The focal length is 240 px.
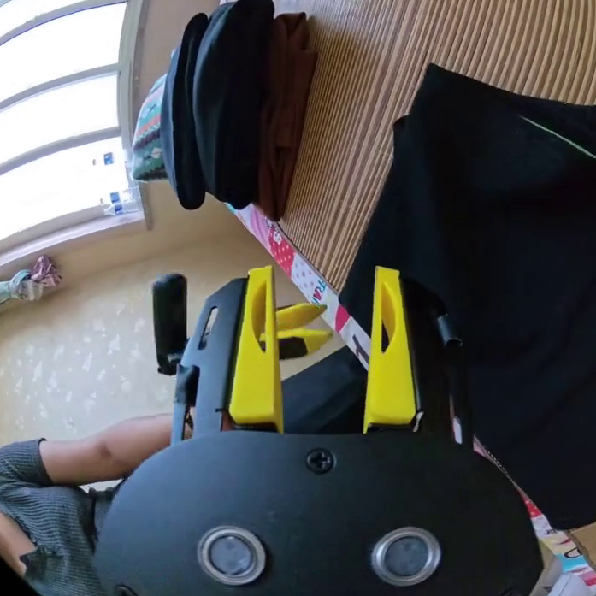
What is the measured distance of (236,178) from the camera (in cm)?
29.2

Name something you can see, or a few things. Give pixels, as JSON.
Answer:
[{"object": "black pants", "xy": [558, 285]}]

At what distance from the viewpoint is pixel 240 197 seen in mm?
325

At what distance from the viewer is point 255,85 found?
8.10 inches

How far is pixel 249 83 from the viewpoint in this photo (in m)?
0.200

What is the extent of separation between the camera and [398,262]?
0.613ft

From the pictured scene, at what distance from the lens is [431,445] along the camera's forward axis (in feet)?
0.151

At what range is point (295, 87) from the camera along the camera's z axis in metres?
0.211
